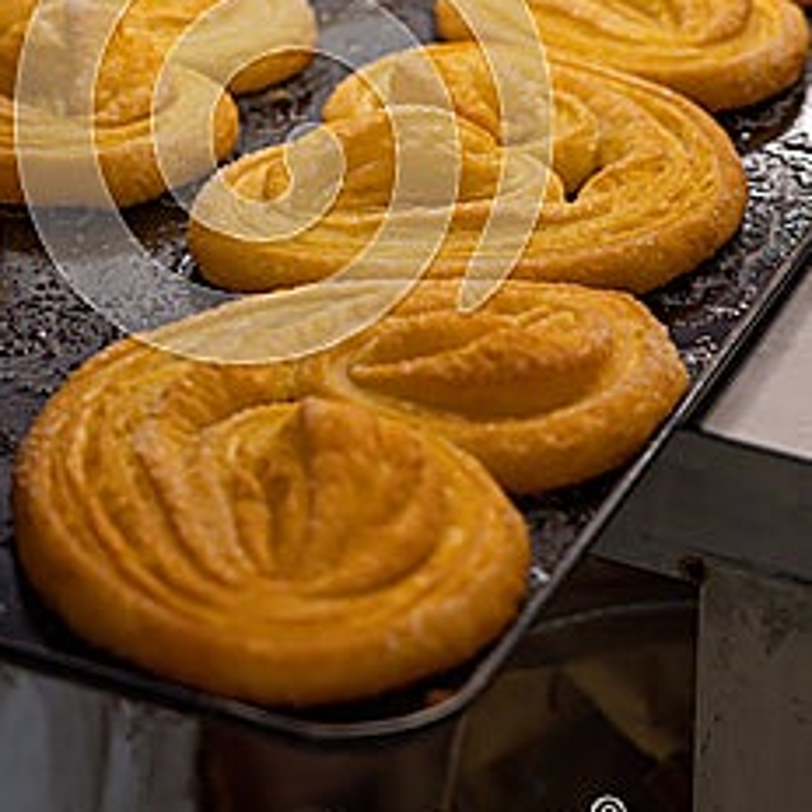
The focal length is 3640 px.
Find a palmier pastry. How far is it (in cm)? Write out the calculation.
Position in the image: (477, 183)
Edge pixels: (197, 204), (736, 169)
Size in the image = sqrt((736 - 197)^2 + (204 - 169)^2) = 540 px
True size ≈ 11.5 cm
Depth = focal length * true size / size in the image = 3640 * 11.5 / 540 = 77.5 cm
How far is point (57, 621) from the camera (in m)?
0.66
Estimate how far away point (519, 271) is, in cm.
74.3
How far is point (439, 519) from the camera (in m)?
0.67
